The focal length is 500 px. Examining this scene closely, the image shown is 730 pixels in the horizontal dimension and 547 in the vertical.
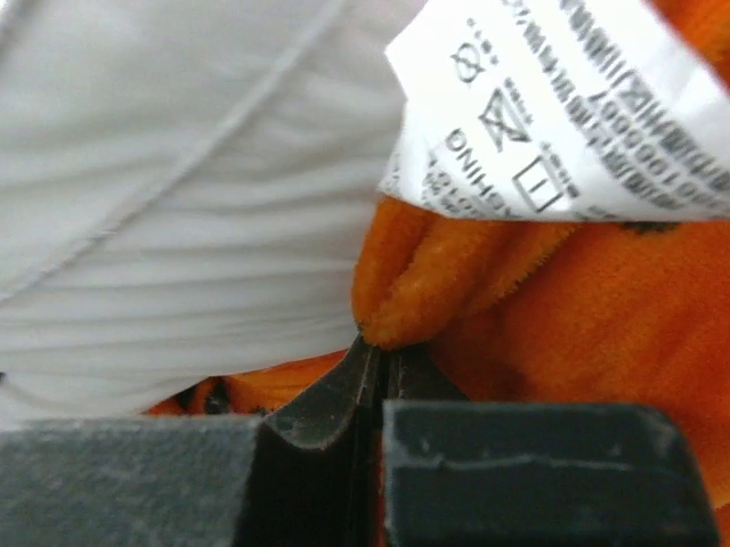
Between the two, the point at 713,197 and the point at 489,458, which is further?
the point at 713,197

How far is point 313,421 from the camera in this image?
76 millimetres

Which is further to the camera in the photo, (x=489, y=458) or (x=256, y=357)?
(x=256, y=357)

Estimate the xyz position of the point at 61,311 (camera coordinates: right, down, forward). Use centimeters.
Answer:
(-7.6, 1.0, 13.3)

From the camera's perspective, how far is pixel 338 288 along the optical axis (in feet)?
0.426

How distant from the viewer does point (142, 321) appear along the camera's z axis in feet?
0.442

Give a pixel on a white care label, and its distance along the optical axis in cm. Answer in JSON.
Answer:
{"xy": [608, 125], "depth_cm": 6.7}

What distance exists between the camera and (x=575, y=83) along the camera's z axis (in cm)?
6.7

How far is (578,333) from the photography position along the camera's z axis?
3.74 inches

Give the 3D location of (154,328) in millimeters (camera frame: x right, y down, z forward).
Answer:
(-55, 15, 137)

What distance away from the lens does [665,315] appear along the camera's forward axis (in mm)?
87

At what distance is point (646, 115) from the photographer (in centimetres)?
6.4

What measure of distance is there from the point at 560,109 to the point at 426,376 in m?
0.054

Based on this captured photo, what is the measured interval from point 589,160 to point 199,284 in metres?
0.093

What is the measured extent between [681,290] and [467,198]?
4.3 cm

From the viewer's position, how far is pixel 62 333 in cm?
13.9

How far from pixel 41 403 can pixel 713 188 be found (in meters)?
0.186

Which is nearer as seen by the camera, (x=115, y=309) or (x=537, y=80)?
(x=537, y=80)
